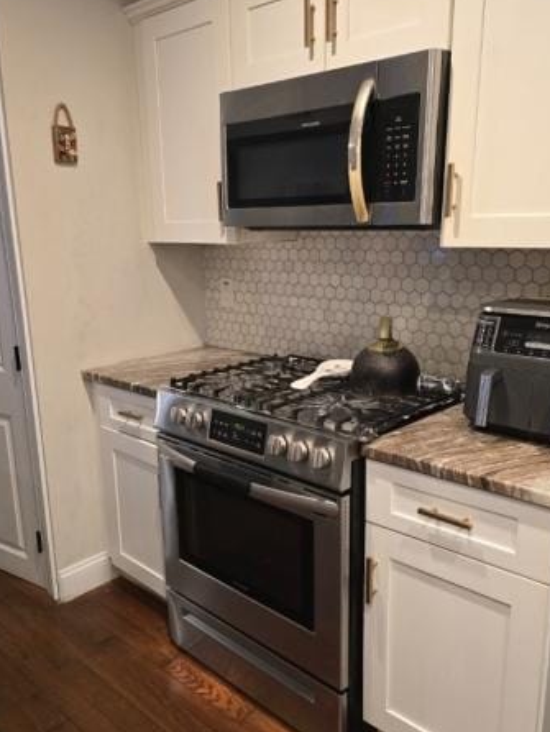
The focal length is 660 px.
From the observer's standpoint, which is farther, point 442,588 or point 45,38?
point 45,38

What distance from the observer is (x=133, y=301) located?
276cm

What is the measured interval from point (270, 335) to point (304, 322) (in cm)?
22

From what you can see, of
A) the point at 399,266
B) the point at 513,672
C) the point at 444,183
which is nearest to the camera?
the point at 513,672

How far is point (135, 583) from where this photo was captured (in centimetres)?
276

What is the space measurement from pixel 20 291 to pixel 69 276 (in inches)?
8.0

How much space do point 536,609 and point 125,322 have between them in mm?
1905

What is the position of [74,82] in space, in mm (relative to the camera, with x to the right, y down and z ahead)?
(-744, -1049, 2450)

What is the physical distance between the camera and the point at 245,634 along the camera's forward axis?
207cm

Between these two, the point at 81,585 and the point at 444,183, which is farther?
the point at 81,585

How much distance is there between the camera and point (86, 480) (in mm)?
2674

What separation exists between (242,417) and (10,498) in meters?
1.38

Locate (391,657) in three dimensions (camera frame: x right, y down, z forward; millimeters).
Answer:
(312, 782, 1752)

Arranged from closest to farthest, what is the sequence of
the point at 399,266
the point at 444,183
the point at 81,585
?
the point at 444,183 → the point at 399,266 → the point at 81,585

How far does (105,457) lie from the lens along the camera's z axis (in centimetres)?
265

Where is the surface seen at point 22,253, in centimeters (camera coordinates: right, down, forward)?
(-92, -41, 236)

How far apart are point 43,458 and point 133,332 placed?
64 centimetres

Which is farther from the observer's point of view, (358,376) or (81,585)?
(81,585)

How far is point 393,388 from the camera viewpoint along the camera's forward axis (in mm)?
2020

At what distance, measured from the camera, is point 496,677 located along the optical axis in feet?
5.07

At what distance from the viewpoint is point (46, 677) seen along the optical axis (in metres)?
2.24

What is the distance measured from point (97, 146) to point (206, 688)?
2.02 metres

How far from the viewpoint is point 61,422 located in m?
2.56
